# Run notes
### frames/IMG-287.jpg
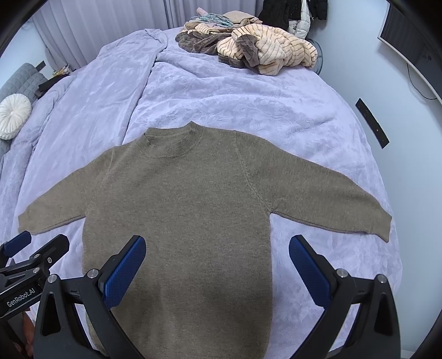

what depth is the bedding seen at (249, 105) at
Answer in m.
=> 0.406 meters or so.
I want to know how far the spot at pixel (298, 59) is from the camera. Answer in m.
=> I'd estimate 0.465 meters.
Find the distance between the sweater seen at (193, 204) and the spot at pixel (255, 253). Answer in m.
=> Somewhere around 0.153 meters.
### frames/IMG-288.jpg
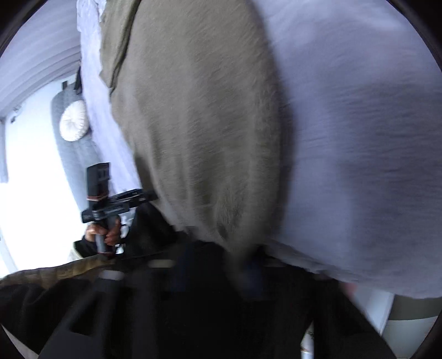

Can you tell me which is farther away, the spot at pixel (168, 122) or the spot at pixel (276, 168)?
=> The spot at pixel (168, 122) sits farther back.
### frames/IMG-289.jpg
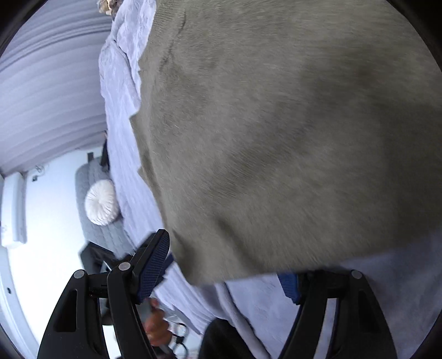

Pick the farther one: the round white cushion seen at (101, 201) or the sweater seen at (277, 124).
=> The more distant is the round white cushion.
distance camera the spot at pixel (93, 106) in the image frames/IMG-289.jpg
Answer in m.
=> 1.354 meters, roughly.
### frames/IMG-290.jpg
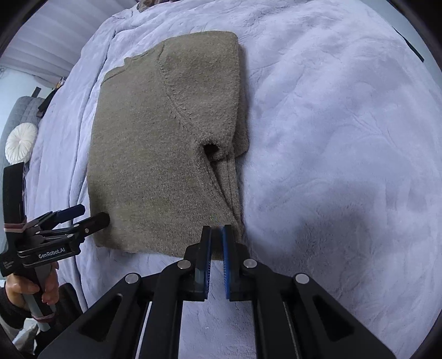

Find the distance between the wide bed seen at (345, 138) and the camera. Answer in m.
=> Around 0.101 meters.
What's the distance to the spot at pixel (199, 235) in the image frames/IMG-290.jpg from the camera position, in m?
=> The camera is 0.143 meters from the spot at pixel (199, 235) in the image frames/IMG-290.jpg.
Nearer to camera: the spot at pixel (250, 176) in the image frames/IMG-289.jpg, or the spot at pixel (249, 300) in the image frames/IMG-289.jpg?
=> The spot at pixel (250, 176) in the image frames/IMG-289.jpg, it seems.
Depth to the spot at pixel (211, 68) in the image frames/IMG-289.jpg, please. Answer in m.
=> Its depth is about 0.087 meters.
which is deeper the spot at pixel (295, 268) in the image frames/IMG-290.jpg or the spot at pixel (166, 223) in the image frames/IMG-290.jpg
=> I think the spot at pixel (166, 223) in the image frames/IMG-290.jpg.
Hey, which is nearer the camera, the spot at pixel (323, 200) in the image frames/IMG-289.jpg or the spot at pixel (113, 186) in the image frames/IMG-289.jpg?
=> The spot at pixel (323, 200) in the image frames/IMG-289.jpg is closest.
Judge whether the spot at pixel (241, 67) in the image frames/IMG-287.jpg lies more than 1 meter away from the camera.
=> nope
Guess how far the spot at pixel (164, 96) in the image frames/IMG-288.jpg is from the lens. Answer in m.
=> The depth is 0.153 meters.
